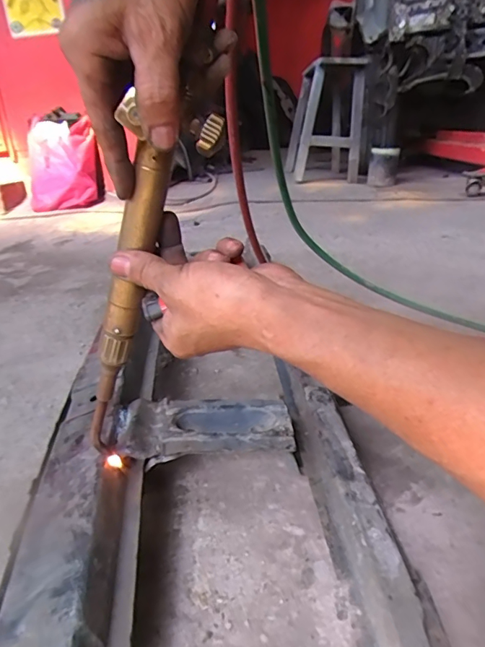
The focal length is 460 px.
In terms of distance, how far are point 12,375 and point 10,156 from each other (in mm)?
1852

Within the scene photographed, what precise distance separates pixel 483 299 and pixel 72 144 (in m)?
1.932

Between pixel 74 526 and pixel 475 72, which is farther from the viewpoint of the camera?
pixel 475 72

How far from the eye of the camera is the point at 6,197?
2.301 metres

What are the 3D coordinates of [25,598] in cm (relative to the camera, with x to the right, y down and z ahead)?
(-16.5, 20.9, 35.0)

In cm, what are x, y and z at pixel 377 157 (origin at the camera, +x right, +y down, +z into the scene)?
(74.9, -92.0, 255.1)

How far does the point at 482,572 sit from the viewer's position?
0.435 meters

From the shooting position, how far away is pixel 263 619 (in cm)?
40.8

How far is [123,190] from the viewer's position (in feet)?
0.998

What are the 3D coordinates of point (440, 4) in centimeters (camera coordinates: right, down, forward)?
(91.8, -147.6, 213.7)

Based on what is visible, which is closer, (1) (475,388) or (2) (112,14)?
(1) (475,388)

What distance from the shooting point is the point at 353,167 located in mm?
2547

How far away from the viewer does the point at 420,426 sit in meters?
0.210

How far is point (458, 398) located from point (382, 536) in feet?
0.798

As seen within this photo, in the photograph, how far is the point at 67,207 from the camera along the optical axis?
2147 mm

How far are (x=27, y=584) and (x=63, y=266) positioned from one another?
1.298m

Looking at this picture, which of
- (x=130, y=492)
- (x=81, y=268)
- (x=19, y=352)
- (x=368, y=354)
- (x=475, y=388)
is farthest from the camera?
(x=81, y=268)

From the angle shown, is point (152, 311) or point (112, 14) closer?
point (112, 14)

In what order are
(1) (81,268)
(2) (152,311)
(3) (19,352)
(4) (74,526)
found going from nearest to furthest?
1. (2) (152,311)
2. (4) (74,526)
3. (3) (19,352)
4. (1) (81,268)

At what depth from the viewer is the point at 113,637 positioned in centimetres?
34.2

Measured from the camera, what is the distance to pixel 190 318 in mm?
283

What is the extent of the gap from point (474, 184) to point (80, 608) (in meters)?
2.269

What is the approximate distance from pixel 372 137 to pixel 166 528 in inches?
100.43
